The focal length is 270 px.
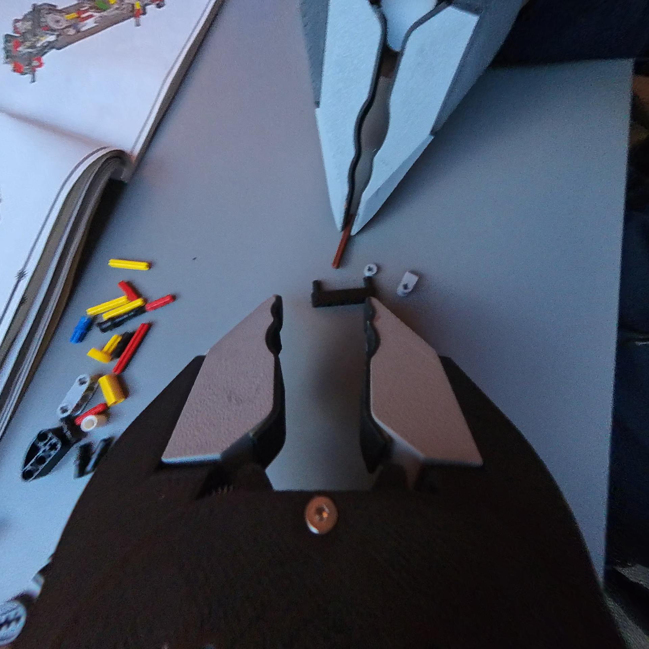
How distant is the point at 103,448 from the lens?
0.478 ft

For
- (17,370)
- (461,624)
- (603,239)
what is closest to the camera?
(461,624)

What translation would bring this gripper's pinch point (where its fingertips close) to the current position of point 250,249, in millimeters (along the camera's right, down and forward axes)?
(-48, -34, 25)

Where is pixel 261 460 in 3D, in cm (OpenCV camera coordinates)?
(-1.7, 3.6, 7.3)

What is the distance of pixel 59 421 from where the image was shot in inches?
5.95

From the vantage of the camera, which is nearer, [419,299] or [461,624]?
[461,624]

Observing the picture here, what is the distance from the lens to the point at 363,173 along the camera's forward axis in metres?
0.19

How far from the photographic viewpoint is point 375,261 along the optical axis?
0.18m

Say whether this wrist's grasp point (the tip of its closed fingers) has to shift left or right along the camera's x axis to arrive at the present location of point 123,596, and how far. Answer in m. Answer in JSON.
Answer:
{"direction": "left", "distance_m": 0.030}

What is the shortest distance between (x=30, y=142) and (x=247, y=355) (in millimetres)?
209

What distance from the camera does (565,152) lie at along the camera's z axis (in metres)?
0.20

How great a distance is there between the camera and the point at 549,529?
51 mm

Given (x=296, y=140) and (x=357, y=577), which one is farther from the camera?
(x=296, y=140)

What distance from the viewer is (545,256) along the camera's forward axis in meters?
0.18

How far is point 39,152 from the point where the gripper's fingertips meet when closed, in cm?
19.3

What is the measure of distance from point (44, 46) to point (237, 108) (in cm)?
15.4

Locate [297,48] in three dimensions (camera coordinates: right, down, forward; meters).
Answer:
(-0.021, -0.219, 0.216)

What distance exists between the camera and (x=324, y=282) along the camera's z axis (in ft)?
0.57

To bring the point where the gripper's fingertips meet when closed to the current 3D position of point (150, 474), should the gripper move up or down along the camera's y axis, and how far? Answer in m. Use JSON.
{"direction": "down", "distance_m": 0.048}

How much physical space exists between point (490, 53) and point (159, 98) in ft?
0.69

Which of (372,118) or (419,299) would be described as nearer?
(419,299)

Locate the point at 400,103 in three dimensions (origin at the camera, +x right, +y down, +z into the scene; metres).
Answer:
(0.036, -0.105, 0.130)

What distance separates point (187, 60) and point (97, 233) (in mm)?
153

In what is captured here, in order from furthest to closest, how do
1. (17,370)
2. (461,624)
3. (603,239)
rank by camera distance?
(603,239)
(17,370)
(461,624)

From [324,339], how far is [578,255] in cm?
17.6

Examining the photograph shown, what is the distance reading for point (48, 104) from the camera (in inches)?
7.61

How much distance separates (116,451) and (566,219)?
0.27 metres
